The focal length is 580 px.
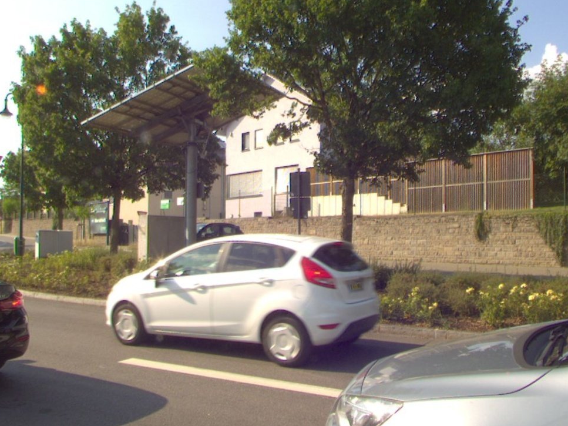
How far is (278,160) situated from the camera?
4018cm

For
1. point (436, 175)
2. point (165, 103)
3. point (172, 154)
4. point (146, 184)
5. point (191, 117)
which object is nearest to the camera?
point (165, 103)

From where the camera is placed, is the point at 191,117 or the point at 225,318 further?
the point at 191,117

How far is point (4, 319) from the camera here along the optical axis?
17.6ft

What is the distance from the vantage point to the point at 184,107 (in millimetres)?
14807

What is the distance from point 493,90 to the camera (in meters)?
9.46

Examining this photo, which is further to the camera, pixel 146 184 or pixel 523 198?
pixel 523 198

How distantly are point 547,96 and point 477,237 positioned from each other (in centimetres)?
600

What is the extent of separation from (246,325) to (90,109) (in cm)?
1398

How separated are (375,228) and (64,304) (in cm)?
1794

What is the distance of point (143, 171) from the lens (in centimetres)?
1937

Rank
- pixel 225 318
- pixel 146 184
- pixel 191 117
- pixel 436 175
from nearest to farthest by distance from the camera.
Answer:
1. pixel 225 318
2. pixel 191 117
3. pixel 146 184
4. pixel 436 175

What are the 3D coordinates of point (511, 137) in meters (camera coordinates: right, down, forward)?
(10.13, -3.23, 25.96)

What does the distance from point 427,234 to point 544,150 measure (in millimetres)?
5693

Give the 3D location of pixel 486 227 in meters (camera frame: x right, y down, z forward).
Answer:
(8.13, 0.59, 23.39)

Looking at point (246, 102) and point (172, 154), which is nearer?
point (246, 102)

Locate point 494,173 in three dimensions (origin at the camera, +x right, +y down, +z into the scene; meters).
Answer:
(9.28, -1.67, 25.64)

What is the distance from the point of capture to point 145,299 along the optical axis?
24.9 feet

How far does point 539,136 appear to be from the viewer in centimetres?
2301

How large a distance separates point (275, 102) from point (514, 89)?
4.37m

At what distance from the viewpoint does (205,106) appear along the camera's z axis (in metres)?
15.3

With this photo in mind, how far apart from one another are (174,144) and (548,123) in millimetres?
13625

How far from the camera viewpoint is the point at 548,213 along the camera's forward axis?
71.5 feet
